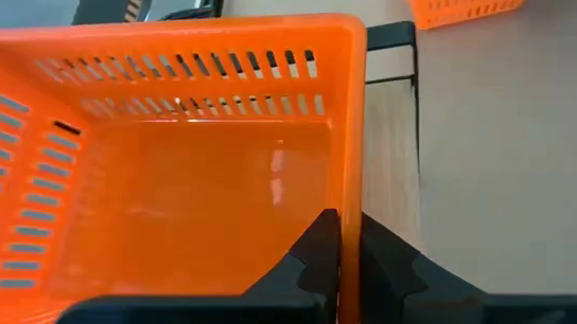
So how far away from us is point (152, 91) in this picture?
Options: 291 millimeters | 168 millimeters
168 millimeters
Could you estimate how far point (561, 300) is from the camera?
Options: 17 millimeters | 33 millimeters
33 millimeters
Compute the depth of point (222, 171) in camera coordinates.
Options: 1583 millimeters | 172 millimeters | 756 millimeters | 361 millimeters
172 millimeters
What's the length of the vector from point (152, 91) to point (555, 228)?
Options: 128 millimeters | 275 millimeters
275 millimeters
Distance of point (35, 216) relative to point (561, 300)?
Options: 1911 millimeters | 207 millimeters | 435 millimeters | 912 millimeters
207 millimeters
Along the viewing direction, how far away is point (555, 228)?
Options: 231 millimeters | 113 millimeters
231 millimeters
